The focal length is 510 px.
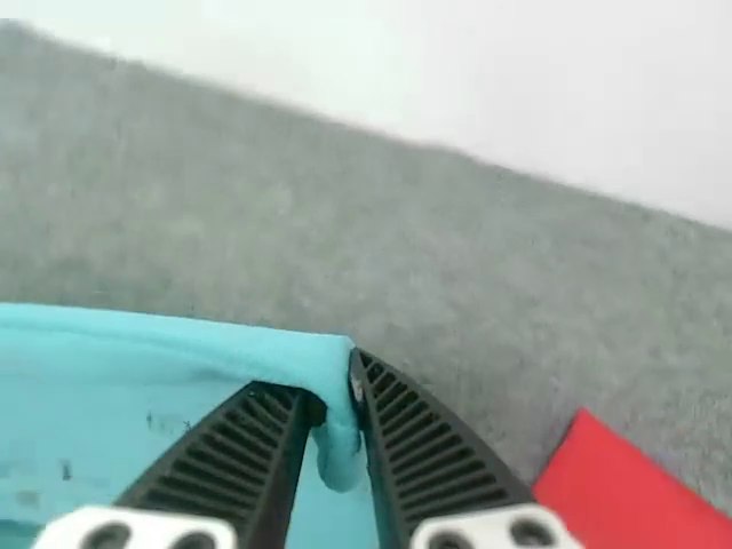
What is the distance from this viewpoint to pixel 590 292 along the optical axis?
46.1 centimetres

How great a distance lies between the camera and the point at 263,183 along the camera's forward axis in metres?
0.45

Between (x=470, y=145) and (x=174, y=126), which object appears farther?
(x=470, y=145)

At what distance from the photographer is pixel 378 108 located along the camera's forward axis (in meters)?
0.51

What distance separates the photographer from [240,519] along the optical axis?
8.1 centimetres

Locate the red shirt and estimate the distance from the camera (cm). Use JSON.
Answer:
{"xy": [618, 486], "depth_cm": 36.5}

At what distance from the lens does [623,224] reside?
1.697 ft

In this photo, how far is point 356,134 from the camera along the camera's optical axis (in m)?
0.50

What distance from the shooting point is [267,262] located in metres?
0.41

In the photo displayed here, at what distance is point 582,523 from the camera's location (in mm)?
347

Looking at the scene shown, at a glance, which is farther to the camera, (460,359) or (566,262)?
(566,262)

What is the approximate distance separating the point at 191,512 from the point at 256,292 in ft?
1.04

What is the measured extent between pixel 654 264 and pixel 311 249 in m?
0.33

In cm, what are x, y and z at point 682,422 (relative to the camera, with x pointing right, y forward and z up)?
(24.3, 41.1, -11.7)

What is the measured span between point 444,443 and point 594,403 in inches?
13.80

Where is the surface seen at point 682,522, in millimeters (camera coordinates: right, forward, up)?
(215, 363, -174)

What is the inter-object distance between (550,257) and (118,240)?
0.36 m

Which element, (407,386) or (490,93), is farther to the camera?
(490,93)
